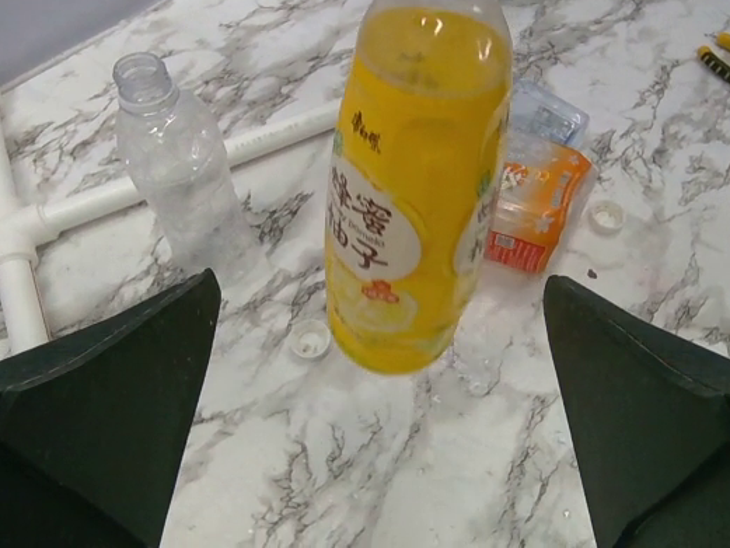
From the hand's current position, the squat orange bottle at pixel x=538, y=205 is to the right.
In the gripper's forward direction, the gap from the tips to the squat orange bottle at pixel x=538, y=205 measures 0.19 meters.
